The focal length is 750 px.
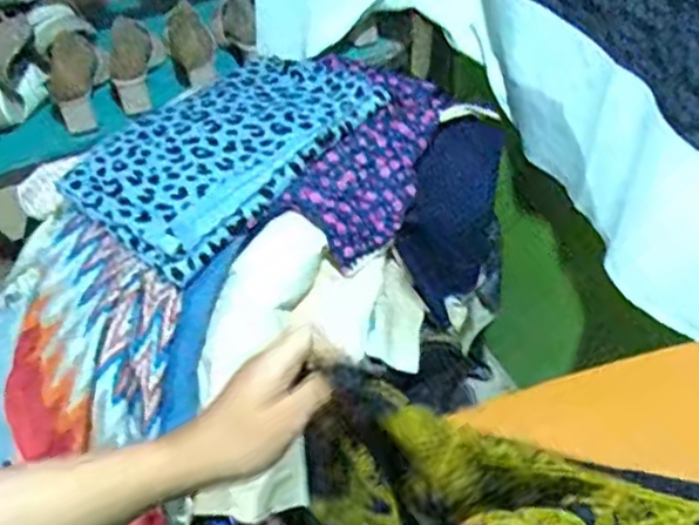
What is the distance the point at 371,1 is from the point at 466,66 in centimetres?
19.1

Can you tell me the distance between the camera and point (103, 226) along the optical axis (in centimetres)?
91.2

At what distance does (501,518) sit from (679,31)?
0.50m

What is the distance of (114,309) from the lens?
85.6 cm

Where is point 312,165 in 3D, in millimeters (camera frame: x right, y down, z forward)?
(-44, -117, 901)

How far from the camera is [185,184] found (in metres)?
0.90

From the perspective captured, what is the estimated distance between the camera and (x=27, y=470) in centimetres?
40.4

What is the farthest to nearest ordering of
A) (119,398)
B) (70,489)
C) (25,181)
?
(25,181), (119,398), (70,489)

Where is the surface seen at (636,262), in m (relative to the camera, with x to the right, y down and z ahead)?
(0.342, 0.000, 0.903)

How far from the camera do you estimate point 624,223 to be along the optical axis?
2.966 ft

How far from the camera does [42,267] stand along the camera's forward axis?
39.36 inches

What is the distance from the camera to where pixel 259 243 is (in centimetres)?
87.6

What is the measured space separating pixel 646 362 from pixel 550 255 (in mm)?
562

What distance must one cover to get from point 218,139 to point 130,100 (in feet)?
1.30

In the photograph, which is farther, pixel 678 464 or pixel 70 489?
pixel 678 464

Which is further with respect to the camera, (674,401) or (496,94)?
(496,94)

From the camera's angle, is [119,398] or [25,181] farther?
[25,181]

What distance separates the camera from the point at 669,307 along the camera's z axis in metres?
0.88

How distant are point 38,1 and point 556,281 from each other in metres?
0.98

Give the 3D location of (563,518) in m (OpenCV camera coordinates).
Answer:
(0.160, 0.191, 0.567)

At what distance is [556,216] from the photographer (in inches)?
49.22

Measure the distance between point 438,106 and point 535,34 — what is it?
0.543 feet

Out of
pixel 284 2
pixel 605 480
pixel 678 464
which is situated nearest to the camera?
pixel 605 480
